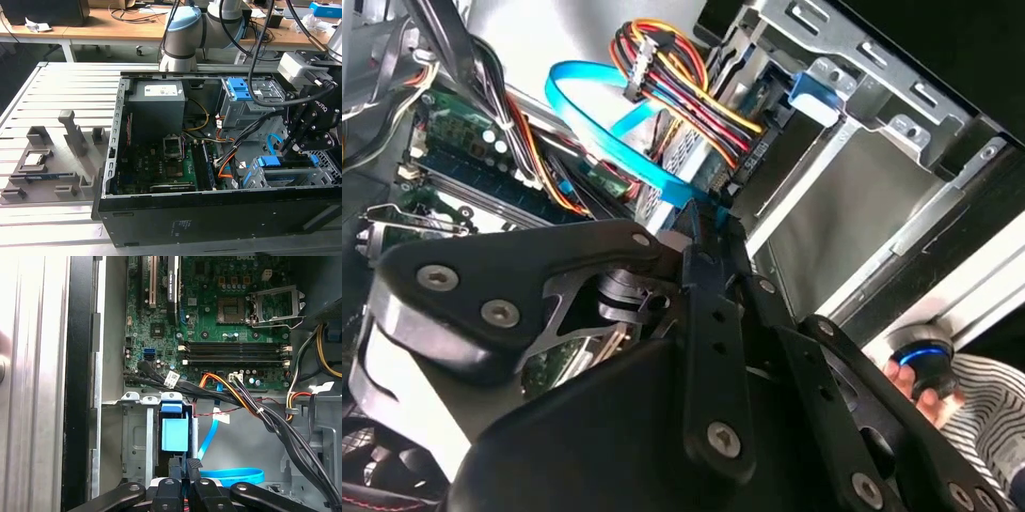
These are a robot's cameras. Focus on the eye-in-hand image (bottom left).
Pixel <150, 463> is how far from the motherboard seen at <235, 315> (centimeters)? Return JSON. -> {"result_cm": 25.1}
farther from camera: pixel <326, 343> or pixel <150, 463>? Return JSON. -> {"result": "pixel <326, 343>"}
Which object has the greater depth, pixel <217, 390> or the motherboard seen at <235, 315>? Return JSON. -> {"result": "motherboard seen at <235, 315>"}
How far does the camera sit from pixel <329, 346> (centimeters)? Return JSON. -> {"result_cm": 32.0}
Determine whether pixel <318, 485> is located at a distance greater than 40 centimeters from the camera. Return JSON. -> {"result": false}
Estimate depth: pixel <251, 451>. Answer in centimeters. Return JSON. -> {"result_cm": 32.8}
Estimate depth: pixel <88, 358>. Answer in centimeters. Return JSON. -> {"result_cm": 16.5}
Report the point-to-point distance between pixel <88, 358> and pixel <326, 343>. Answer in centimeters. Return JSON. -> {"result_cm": 34.5}
